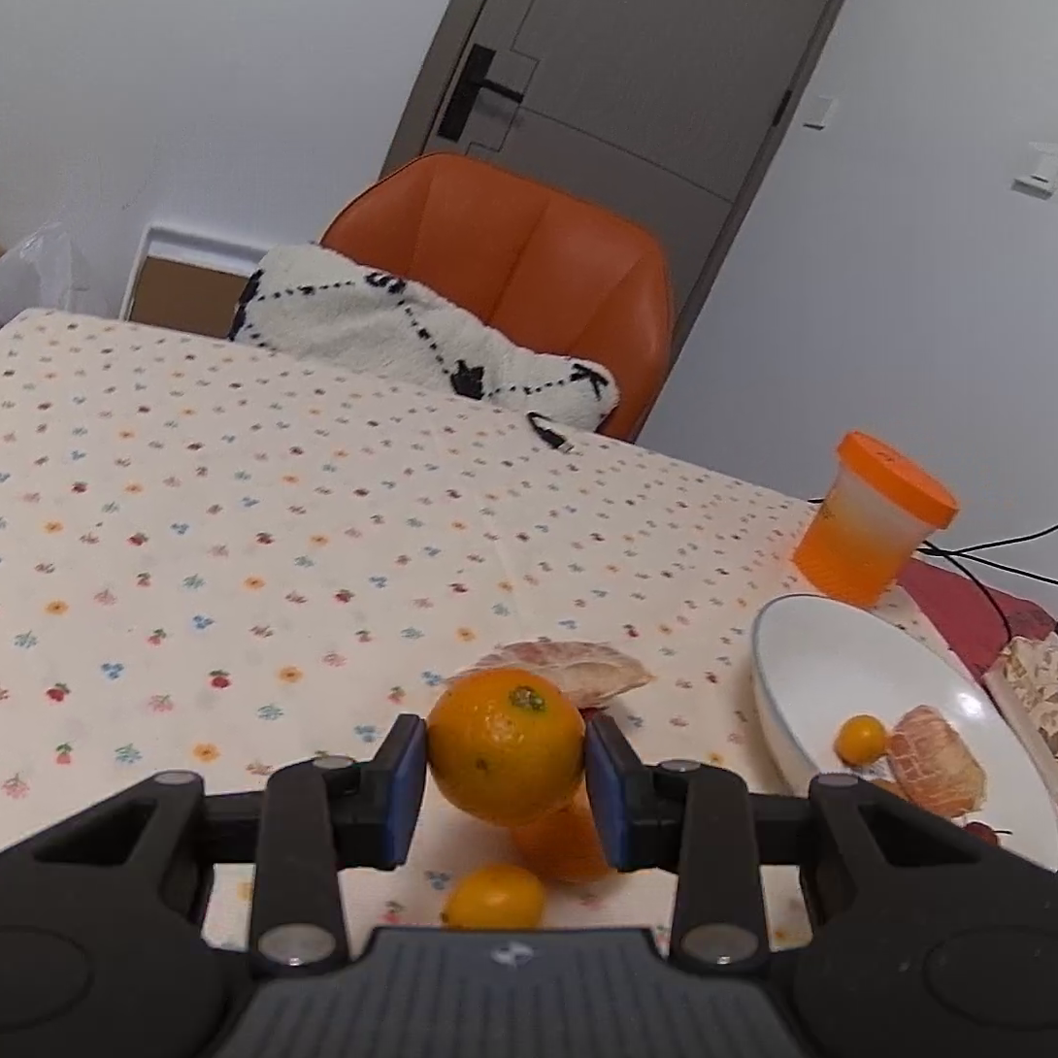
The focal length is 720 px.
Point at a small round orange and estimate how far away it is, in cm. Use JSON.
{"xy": [497, 897], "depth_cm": 17.6}
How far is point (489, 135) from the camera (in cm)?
140.5
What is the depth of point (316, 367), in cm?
46.5
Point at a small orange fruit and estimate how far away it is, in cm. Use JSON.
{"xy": [503, 735], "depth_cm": 14.5}
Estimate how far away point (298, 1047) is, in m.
0.04
